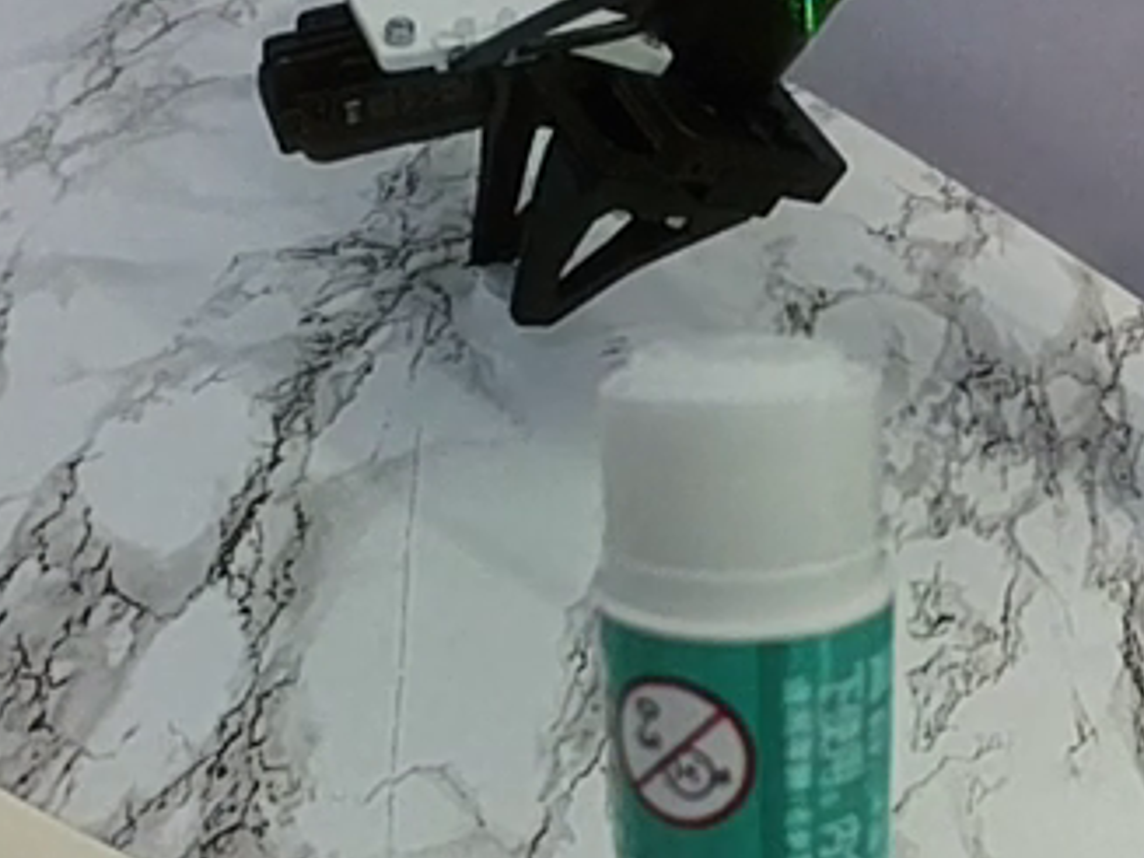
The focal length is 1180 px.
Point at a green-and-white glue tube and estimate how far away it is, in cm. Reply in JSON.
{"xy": [746, 565], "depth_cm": 6.9}
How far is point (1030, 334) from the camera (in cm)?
51.9
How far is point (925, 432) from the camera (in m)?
0.439
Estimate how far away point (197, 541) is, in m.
0.281
